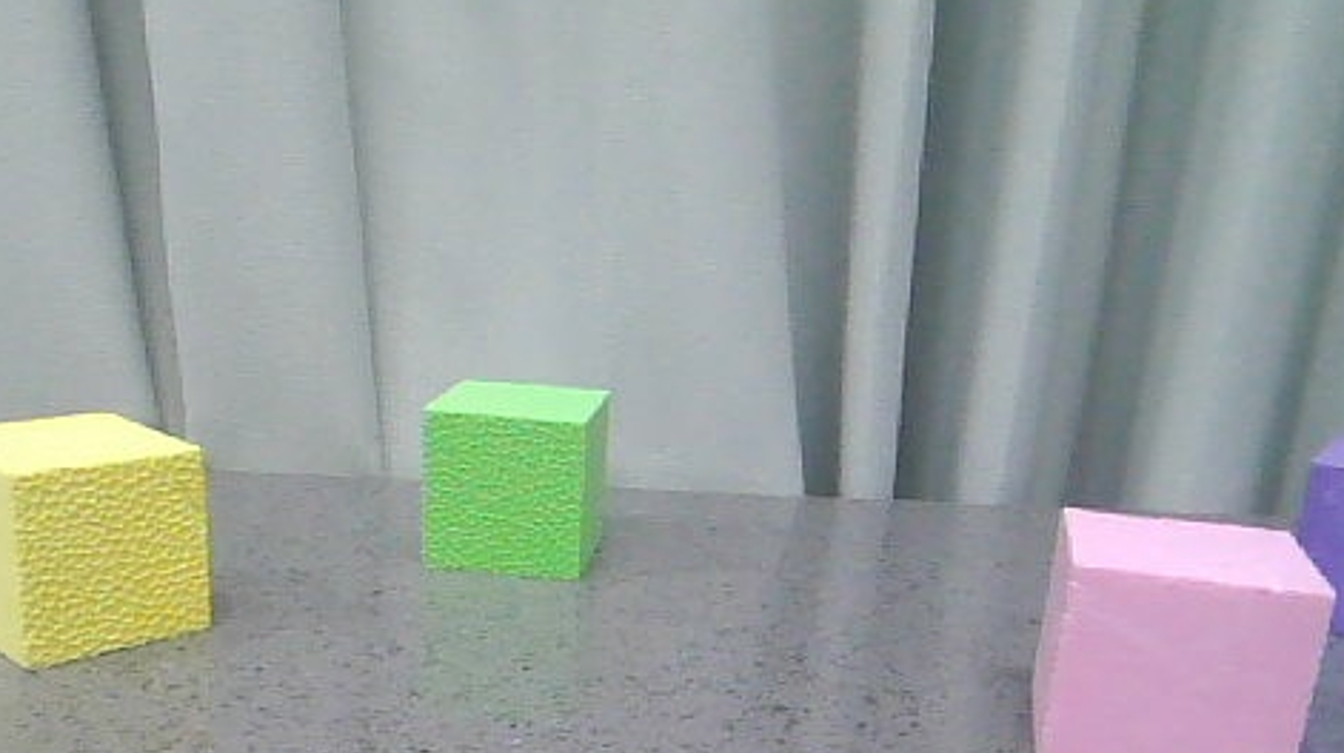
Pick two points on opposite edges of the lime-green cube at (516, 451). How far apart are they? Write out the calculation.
True span: about 7.5 cm
Edge pixels: (511, 570), (519, 382)
Apparent span = sqrt((519 - 511)^2 + (570 - 382)^2) = 188 px
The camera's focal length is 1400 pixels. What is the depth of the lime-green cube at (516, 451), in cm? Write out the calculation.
Depth = focal length * true span / apparent span = 1400 * 7.5 / 188 = 55.9 cm
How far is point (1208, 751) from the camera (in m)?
0.368
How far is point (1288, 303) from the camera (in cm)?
63.9
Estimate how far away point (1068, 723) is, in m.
0.376
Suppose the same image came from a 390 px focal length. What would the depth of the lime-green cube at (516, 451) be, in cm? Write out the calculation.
Depth = focal length * true span / apparent span = 390 * 7.5 / 188 = 15.6 cm
